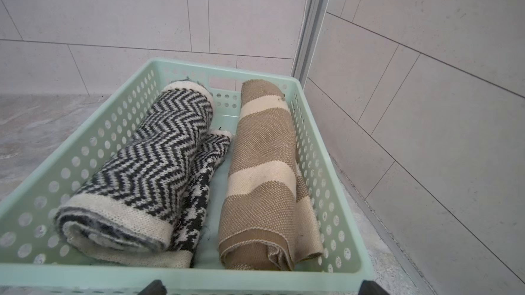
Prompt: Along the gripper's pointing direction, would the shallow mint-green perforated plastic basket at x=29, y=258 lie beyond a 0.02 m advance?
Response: Yes

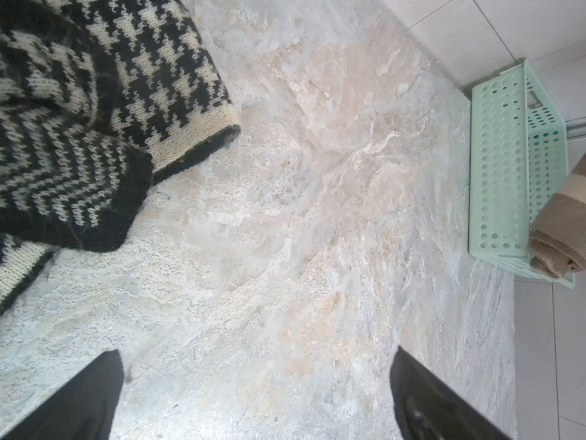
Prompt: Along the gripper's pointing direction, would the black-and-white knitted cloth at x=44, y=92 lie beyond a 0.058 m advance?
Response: Yes

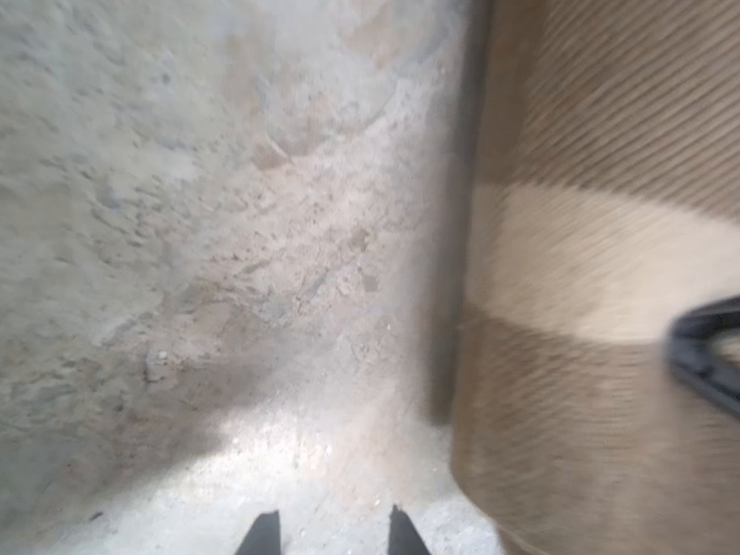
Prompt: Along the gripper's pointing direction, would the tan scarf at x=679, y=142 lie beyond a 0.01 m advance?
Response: Yes

